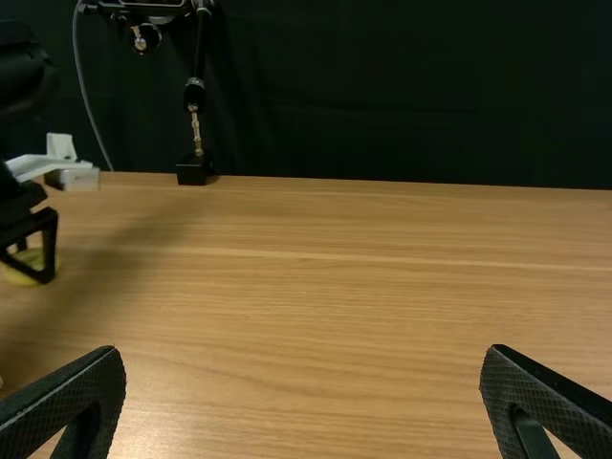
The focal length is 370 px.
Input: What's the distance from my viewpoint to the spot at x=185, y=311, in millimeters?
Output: 342 millimeters
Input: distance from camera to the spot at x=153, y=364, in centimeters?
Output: 29 centimeters
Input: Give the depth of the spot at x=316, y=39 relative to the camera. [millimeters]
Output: 605 millimeters
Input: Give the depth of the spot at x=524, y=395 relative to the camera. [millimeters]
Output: 76 millimeters
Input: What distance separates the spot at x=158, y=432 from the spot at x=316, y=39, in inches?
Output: 23 inches
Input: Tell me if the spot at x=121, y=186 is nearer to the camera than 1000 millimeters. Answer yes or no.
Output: Yes
